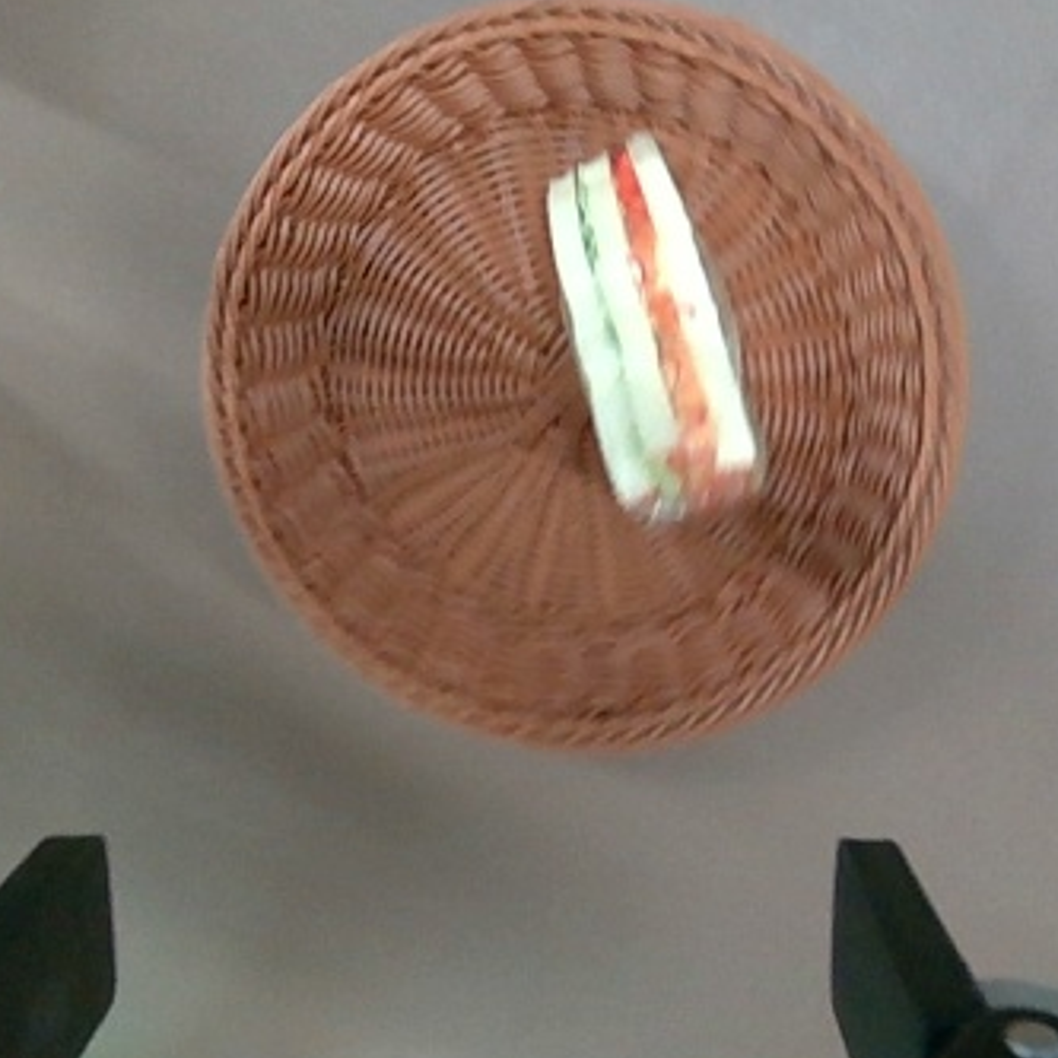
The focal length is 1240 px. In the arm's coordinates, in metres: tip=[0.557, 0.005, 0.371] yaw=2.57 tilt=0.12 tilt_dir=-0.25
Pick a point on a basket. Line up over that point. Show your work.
Basket: pixel (408, 459)
Where the gripper would land: (616, 467)
Gap right in the image ~ -0.097 m
Gap up in the image ~ -0.019 m
Image right, in the arm's axes = (cos(yaw), sin(yaw)) = (cos(2.57), sin(2.57)) = (-0.841, 0.541)
Image up, in the arm's axes = (-sin(yaw), cos(yaw)) = (-0.541, -0.841)
Move = gap right * image right + gap up * image up = -0.097 * (-0.841, 0.541) + (-0.019) * (-0.541, -0.841) = (0.092, -0.036) m
Target = tip + move = (0.557, 0.005) + (0.092, -0.036) = (0.649, -0.031) m
Distance to move = sqrt(0.092**2 + (-0.036)**2) = 0.099 m
Lined up before the move (within 0.02 m)? 0.099 >= 0.02, so no
